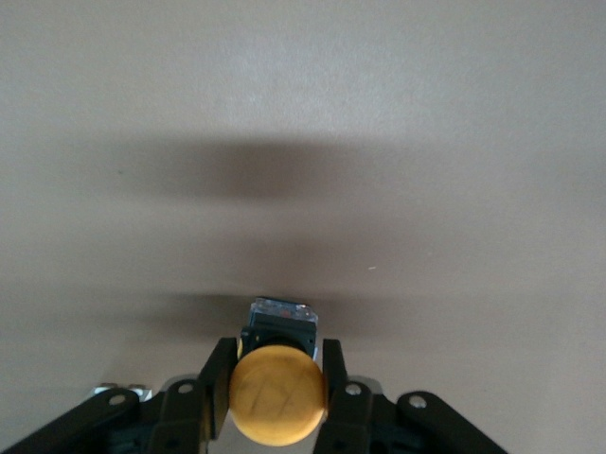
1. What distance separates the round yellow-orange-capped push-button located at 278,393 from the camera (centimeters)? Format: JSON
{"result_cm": 13.7}
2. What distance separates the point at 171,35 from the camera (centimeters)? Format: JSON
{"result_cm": 17.6}
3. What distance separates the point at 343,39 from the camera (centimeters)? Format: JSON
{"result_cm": 17.9}
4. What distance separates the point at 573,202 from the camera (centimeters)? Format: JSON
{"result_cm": 20.2}
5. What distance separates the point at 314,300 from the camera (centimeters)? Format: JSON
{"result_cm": 21.2}
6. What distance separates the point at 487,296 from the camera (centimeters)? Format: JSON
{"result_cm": 21.4}
